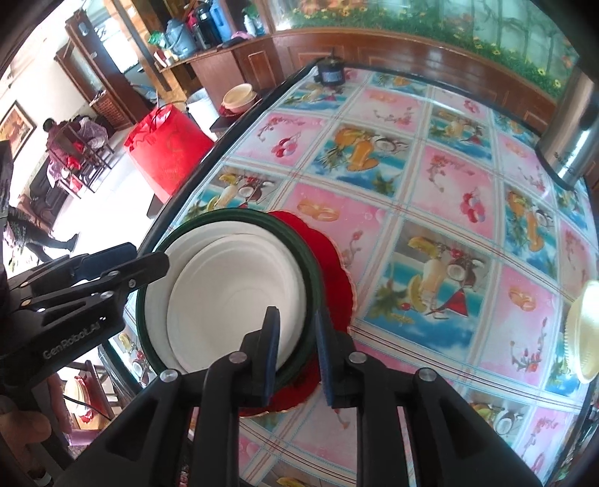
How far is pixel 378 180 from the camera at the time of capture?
273 mm

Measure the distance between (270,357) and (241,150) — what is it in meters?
0.354

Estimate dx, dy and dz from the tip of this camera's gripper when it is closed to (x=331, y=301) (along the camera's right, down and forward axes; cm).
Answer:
(2.7, 0.2, 5.4)

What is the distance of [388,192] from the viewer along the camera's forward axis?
262mm

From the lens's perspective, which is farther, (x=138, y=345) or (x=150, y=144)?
(x=150, y=144)

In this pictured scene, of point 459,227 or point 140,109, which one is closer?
point 459,227

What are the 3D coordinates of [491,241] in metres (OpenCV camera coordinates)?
(0.239, -0.015, 0.208)

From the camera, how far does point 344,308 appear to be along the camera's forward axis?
0.177 meters

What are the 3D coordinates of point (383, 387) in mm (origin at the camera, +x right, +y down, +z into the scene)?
(28, 43, 61)

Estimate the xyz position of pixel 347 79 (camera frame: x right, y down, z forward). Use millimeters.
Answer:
(113, -390, 400)

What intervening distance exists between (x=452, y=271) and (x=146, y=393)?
0.886ft

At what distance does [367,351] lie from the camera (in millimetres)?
200

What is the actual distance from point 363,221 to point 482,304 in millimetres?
170

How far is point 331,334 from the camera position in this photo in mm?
94

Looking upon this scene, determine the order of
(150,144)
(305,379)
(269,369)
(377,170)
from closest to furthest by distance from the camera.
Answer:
(269,369) → (305,379) → (377,170) → (150,144)

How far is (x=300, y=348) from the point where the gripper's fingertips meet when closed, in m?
0.036

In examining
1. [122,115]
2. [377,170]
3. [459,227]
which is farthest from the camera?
[122,115]

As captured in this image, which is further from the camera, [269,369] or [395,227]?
[395,227]

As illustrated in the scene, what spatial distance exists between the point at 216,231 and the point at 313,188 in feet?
0.462

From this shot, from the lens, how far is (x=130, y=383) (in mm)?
220

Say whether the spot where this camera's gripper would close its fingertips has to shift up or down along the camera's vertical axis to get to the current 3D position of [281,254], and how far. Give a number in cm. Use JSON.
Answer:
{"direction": "up", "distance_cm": 3.6}

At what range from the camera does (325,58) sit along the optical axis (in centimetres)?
36.4

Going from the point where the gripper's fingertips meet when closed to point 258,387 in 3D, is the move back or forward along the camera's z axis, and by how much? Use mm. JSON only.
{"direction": "back", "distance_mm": 61}

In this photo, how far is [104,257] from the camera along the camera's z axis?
126 mm

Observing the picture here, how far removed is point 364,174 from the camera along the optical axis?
280 millimetres

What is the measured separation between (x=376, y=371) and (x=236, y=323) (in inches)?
6.19
